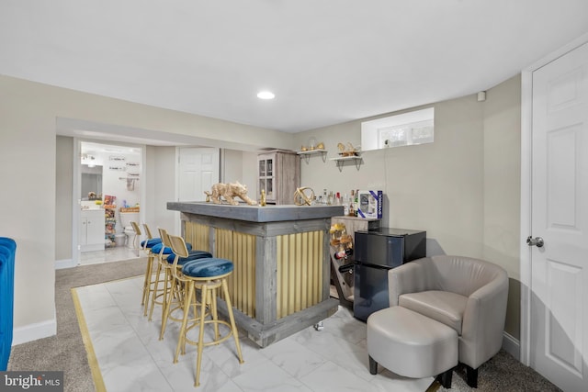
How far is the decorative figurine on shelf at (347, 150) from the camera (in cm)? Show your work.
Endpoints: (337, 149), (359, 149)
Real span ≈ 31.4 cm
Span in the image = 359 − 337 = 22 px
Focal length ≈ 280 px
Depth = focal length × real span / span in the image = 280 × 31.4 / 22 = 399.6 cm
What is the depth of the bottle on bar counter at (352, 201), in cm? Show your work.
Endpoints: (352, 189), (352, 216)
Real span ≈ 37.7 cm
Span in the image = 216 − 189 = 27 px
Depth = focal length × real span / span in the image = 280 × 37.7 / 27 = 391.0 cm
